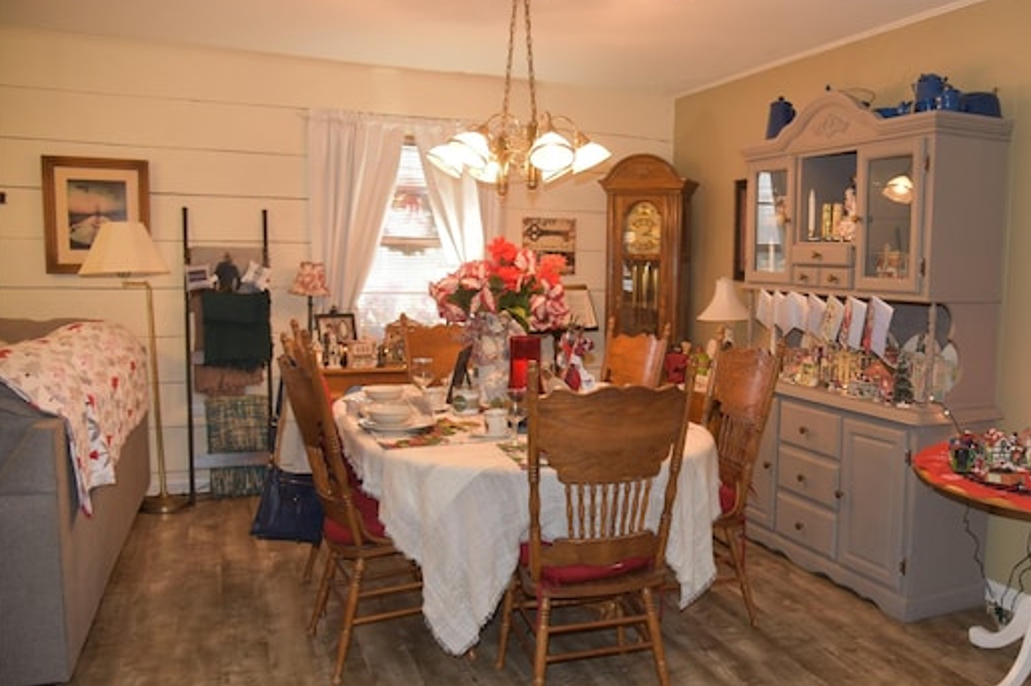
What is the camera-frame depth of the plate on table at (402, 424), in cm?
308.0
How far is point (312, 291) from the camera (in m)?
5.129
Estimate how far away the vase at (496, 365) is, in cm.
340.6
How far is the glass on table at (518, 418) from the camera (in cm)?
313.3
